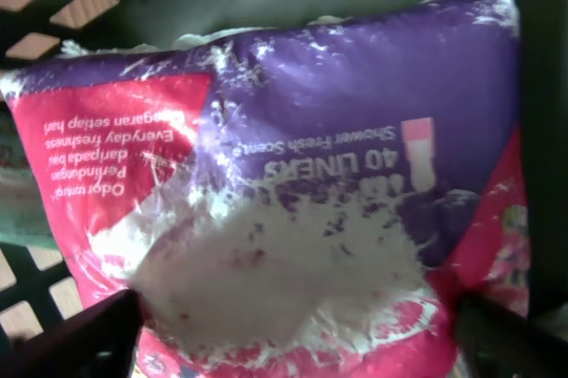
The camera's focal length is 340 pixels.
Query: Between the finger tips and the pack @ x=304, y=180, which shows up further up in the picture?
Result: the pack @ x=304, y=180
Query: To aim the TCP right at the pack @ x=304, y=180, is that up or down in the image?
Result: up
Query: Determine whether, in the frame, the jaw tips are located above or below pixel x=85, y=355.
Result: above
